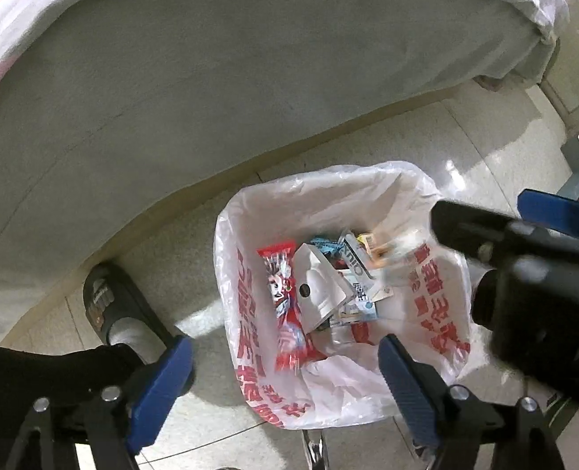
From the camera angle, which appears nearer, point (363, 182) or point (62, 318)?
point (363, 182)

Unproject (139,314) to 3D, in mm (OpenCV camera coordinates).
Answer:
(-247, 124, 384)

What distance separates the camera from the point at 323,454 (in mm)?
289

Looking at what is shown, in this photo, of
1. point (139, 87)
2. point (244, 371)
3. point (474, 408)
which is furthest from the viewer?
point (244, 371)

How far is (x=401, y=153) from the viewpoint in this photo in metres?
0.51

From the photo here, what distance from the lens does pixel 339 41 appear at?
0.540 ft

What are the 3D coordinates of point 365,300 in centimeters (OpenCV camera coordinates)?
(11.4, 9.7, 38.8)

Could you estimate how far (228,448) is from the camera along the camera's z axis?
376 mm

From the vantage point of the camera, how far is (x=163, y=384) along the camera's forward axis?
7.9cm

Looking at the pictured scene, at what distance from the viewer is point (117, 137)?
0.461ft

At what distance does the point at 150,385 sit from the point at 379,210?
29.7 cm

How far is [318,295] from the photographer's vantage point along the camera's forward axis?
1.235 feet

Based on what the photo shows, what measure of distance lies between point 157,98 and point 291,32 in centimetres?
9.2

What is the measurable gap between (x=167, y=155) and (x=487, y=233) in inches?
8.40

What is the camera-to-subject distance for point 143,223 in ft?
1.35

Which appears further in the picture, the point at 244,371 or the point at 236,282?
the point at 236,282

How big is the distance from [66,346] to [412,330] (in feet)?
2.16

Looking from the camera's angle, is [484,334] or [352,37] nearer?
[352,37]

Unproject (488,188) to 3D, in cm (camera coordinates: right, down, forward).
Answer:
(45.1, -11.9, 49.4)

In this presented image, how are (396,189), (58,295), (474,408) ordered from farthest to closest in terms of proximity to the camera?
(58,295) > (396,189) > (474,408)

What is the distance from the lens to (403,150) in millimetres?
506

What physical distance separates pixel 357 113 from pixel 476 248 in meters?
0.28

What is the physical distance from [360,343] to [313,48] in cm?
36.3
